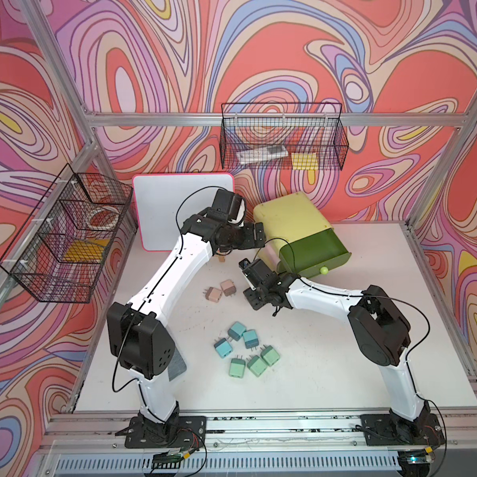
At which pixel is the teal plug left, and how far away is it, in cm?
(222, 346), 87.6 cm
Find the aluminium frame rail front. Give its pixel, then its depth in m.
(94, 430), 0.765 m
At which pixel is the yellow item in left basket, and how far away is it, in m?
(77, 251), 0.727 m
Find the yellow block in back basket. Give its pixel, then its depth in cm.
(311, 159), 91.9 cm
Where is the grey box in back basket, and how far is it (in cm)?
(270, 152), 89.9 cm
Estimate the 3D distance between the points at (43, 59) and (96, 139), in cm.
23.3
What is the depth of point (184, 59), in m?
0.807
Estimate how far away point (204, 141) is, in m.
0.991
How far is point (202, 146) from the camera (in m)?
1.002
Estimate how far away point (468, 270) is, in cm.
93.6
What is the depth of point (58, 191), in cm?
77.4
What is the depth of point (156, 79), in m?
0.842
